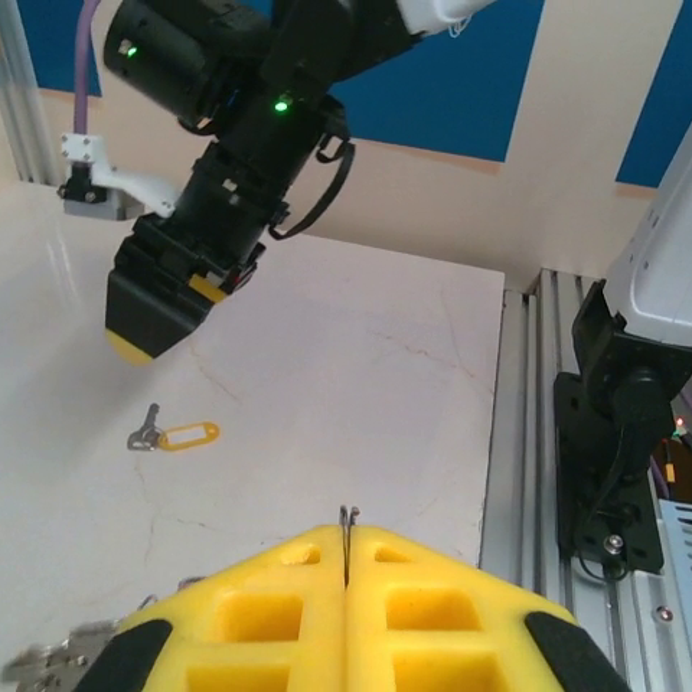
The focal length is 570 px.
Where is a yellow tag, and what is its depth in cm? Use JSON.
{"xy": [180, 438], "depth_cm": 46.2}
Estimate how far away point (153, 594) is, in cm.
36.0
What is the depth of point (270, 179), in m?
0.318
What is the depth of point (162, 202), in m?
0.340
